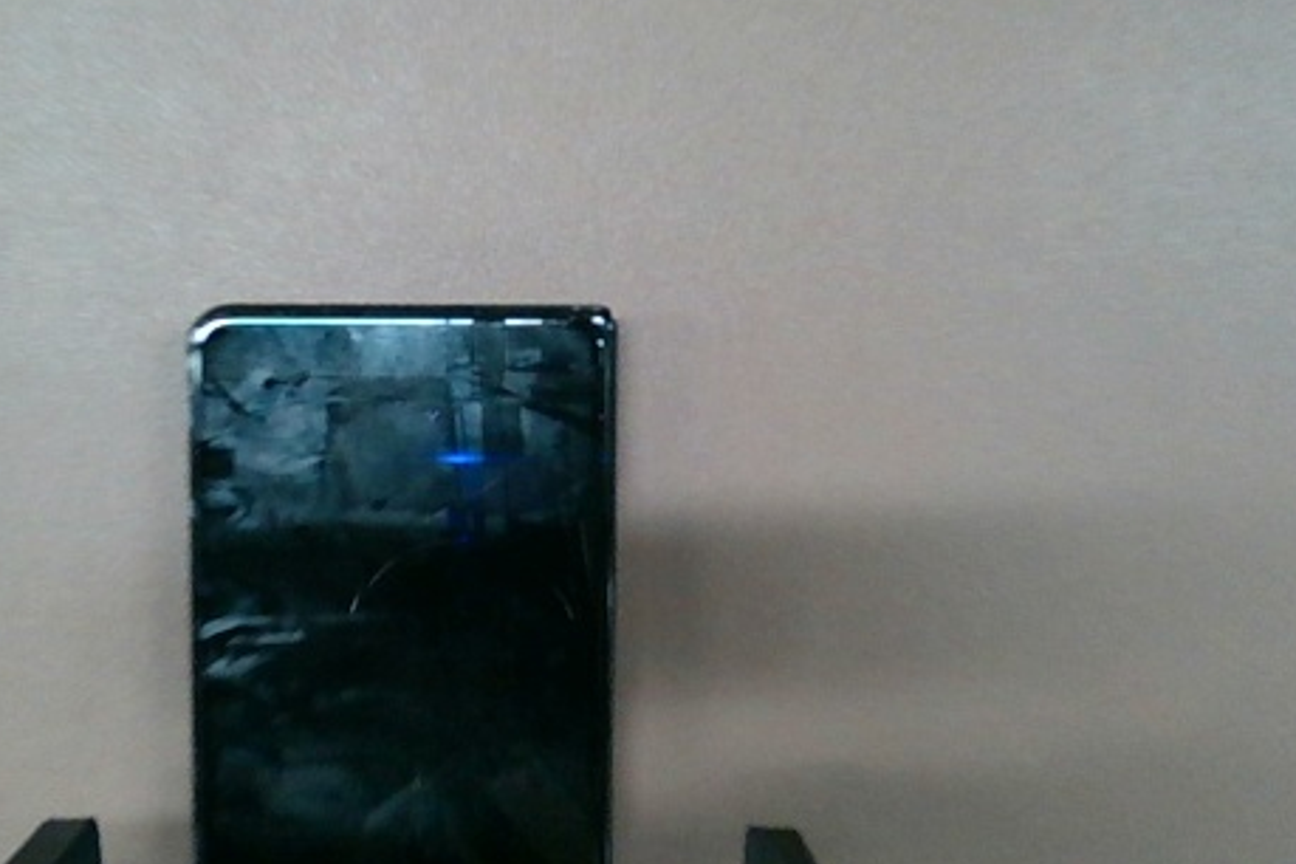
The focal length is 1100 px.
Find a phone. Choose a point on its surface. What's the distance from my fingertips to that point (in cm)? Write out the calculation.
Where the fingertips would meet: pixel (432, 853), depth ≈ 16.4 cm
Phone: pixel (402, 707), depth ≈ 18.2 cm
Forward = object depth - fingertip depth = 18.2 - 16.4 = 1.8 cm
Right of the fingertips ≈ -0.6 cm
Down from the fingertips ≈ -1.8 cm
Total distance = √(forward² + right² + down²) = √(1.8² + (-0.6)² + (-1.8)²) = 2.6 cm
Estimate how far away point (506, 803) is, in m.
0.184
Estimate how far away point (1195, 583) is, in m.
0.196
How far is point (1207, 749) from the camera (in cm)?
19.8
